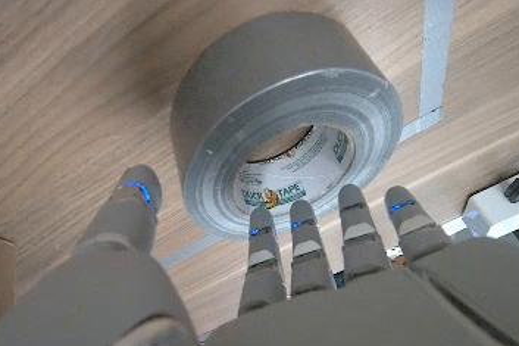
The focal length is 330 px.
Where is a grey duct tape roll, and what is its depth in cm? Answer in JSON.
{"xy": [284, 77], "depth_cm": 14.9}
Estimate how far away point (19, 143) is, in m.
0.193
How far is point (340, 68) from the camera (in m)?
0.152
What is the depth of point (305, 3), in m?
0.174
